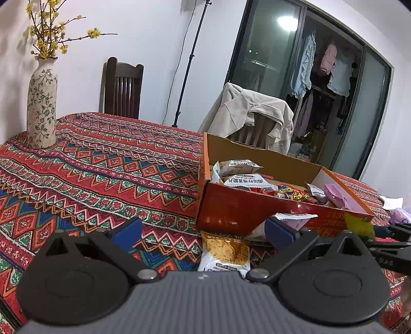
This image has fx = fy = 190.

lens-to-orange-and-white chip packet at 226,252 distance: 19.4 cm.
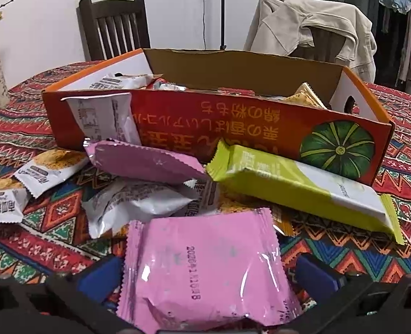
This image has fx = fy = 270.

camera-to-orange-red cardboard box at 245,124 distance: 20.1 cm.
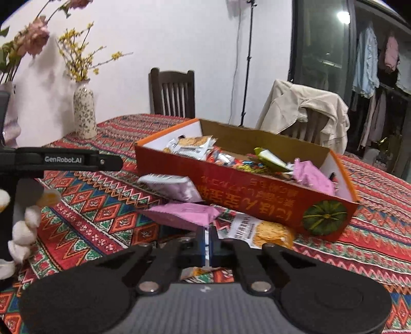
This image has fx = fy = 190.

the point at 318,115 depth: 95.9 cm.
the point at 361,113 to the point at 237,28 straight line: 231.1 cm.
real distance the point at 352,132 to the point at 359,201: 324.9 cm.
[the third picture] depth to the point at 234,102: 172.2 cm.
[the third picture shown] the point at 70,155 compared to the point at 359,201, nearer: The point at 70,155.
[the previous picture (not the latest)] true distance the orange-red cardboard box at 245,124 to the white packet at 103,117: 11.4 cm.
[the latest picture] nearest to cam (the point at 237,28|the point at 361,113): The point at 237,28.
